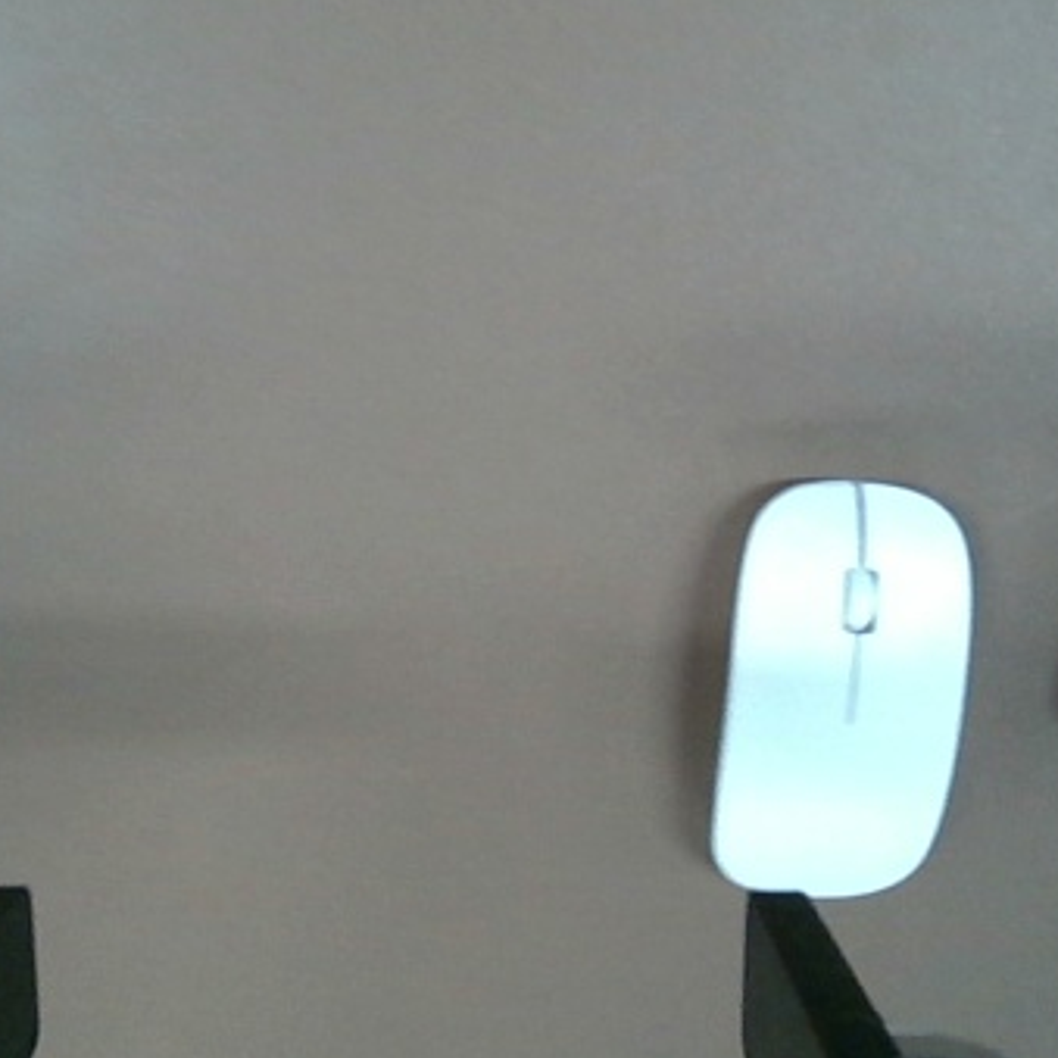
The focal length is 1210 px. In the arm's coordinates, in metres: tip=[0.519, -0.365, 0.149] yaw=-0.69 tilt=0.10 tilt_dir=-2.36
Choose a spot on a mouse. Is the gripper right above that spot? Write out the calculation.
Mouse: pixel (847, 731)
Spot straight below the gripper: (431, 630)
Error right in the picture ≈ 0.102 m
Error up in the picture ≈ -0.021 m
Picture right, in the arm's axes = (cos(yaw), sin(yaw)) = (cos(-0.69), sin(-0.69)) = (0.771, -0.637)
Picture up, in the arm's axes = (-sin(yaw), cos(yaw)) = (0.637, 0.771)
Move = error right × picture right + error up × picture up = 0.102 × (0.771, -0.637) + (-0.021) × (0.637, 0.771) = (0.065, -0.081) m
New position = tip + move = (0.519, -0.365) + (0.065, -0.081) = (0.584, -0.446) m
Distance to move = √(0.065² + (-0.081)²) = 0.104 m
Lined up (within 0.02 m)? 0.104 ≥ 0.02, so no
